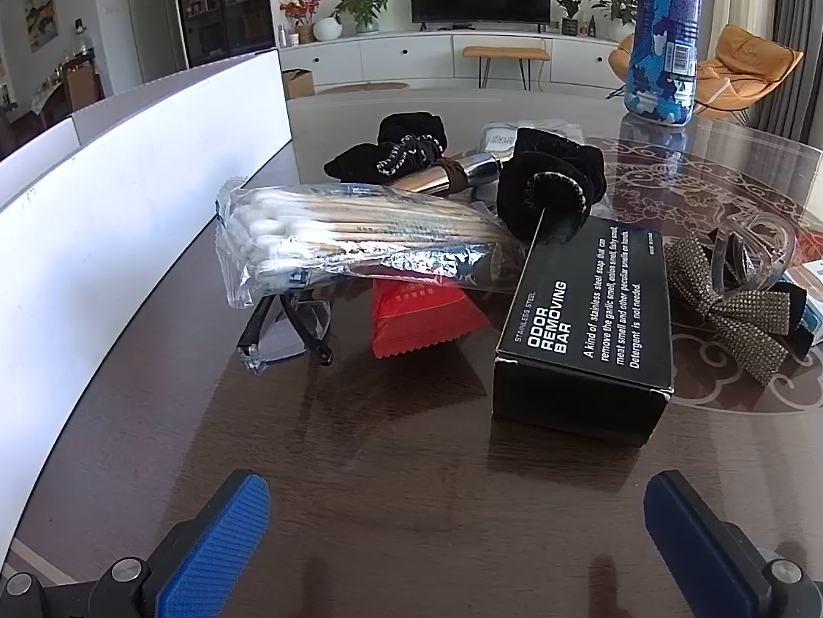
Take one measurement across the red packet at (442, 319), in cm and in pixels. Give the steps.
Physical span: about 4.4 cm
Endpoints: (373, 318), (488, 320)
Span in pixels = sqrt((488 - 373)^2 + (320 - 318)^2) = 115 px
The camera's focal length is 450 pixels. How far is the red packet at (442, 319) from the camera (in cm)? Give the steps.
Depth = focal length * physical span / span in pixels = 450 * 4.4 / 115 = 17.2 cm
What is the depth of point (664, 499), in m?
0.096
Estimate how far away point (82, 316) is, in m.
0.164
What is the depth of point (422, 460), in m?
0.150
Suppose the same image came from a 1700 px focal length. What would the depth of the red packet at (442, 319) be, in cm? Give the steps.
Depth = focal length * physical span / span in pixels = 1700 * 4.4 / 115 = 65.0 cm
